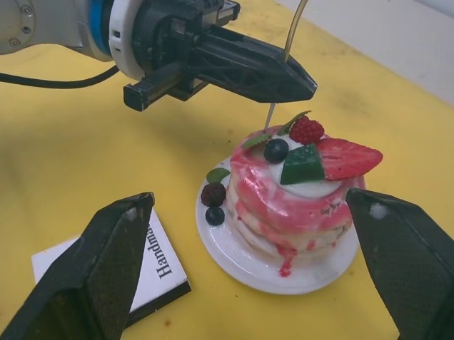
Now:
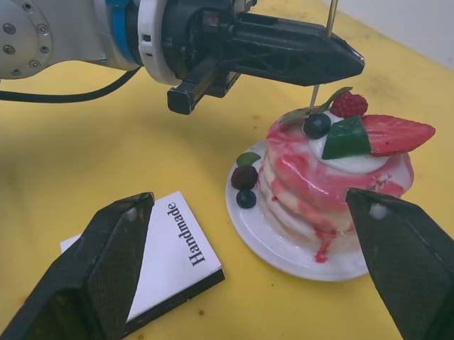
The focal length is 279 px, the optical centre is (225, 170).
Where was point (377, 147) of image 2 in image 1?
[330, 172]
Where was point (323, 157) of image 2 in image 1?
[281, 182]
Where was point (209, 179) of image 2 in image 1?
[182, 194]
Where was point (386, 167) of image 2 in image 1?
[340, 190]
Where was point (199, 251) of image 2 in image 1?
[167, 263]
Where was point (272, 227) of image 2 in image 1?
[238, 243]
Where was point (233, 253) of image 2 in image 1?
[202, 267]
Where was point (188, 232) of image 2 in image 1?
[157, 245]
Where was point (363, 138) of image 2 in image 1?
[316, 166]
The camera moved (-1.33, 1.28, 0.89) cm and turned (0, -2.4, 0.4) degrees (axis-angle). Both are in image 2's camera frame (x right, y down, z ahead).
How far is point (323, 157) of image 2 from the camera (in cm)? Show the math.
In image 1: (281, 182)
Lens distortion: small
Without the rotation = (281, 182) rotated by (0, 2.4, -0.4) degrees = (293, 182)
Shift in x = 293 − 323 = -30 px
Pixels from centre = 293 − 225 = 68 px
Depth = (focal length × move right − pixels from centre × move ahead) ÷ shift = (279 × (-1.33) − 68 × 0.89) ÷ (-30) = (-371.07 − 60.52) ÷ (-30) = -431.59 ÷ (-30) = 14.4 cm
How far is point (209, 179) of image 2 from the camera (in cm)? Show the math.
In image 1: (182, 194)
Lens distortion: small
Without the rotation = (182, 194) rotated by (0, 2.4, -0.4) degrees = (194, 194)
Shift in x = 194 − 209 = -15 px
Pixels from centre = 194 − 225 = -31 px
Depth = (focal length × move right − pixels from centre × move ahead) ÷ shift = (279 × (-1.33) − (-31) × 0.89) ÷ (-15) = (-371.07 − (-27.59)) ÷ (-15) = -343.48 ÷ (-15) = 22.9 cm
